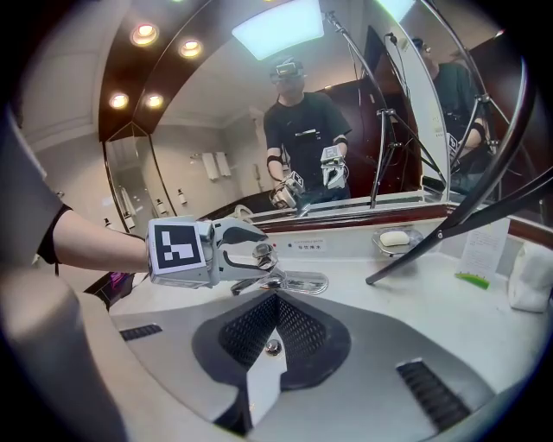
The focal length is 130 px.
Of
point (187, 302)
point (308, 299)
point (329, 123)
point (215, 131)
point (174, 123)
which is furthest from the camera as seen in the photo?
point (215, 131)

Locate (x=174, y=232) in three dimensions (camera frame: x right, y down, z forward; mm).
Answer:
(-124, 11, 131)

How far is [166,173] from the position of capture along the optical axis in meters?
1.091

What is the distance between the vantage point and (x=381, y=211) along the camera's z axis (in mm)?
245

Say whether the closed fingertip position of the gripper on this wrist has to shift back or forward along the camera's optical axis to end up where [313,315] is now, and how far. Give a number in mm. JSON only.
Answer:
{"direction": "back", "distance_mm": 36}

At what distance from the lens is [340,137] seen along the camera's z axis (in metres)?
0.643

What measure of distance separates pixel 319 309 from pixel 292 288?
0.239 metres

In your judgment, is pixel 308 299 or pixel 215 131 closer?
pixel 308 299

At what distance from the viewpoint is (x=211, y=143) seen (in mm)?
1567

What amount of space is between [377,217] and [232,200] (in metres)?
1.940

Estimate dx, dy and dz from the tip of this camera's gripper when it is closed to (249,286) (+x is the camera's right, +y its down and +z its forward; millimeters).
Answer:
(-51, 73, 136)

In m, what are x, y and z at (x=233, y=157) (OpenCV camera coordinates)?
(-0.704, -1.042, 1.860)

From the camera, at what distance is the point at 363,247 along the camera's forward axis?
0.954 feet

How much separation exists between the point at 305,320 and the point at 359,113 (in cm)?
154.3

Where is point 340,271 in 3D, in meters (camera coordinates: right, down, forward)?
(0.155, 0.121, 0.298)

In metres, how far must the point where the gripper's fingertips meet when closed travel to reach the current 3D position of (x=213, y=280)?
0.110

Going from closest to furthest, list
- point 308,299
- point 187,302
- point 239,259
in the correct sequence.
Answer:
point 308,299
point 187,302
point 239,259

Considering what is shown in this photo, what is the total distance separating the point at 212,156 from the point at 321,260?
6.108 feet

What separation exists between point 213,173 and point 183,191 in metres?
0.482

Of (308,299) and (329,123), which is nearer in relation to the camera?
(308,299)

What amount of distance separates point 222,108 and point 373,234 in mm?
2222

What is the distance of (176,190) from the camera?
119.7cm

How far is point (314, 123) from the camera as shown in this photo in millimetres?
663

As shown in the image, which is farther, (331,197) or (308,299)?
(331,197)

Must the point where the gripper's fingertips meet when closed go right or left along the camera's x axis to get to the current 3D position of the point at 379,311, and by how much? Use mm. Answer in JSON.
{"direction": "right", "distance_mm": 191}

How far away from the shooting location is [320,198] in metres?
0.848

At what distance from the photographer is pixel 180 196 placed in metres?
1.218
